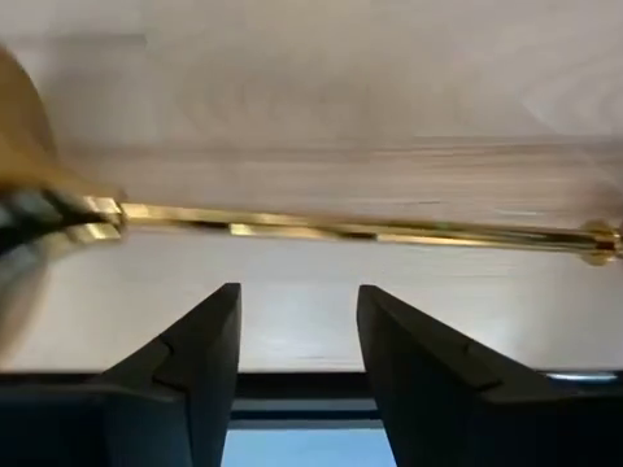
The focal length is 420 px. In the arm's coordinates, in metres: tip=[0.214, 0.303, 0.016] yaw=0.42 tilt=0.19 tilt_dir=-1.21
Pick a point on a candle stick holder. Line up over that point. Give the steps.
Candle stick holder: pixel (344, 231)
Where the gripper would land: (299, 247)
Offset right in the picture ~ 0.014 m
Offset up in the picture ~ 0.006 m
Picture right, in the arm's axes = (cos(yaw), sin(yaw)) = (cos(0.42), sin(0.42)) = (0.913, 0.408)
Picture up, in the arm's axes = (-sin(yaw), cos(yaw)) = (-0.408, 0.913)
Move = offset right * picture right + offset up * picture up = 0.014 * (0.913, 0.408) + 0.006 * (-0.408, 0.913) = (0.010, 0.011) m
Goal = tip + move = (0.214, 0.303) + (0.010, 0.011) = (0.224, 0.314) m
Length of the move = sqrt(0.010**2 + 0.011**2) = 0.015 m
Lined up already (within 0.02 m)? 0.015 < 0.02, so yes
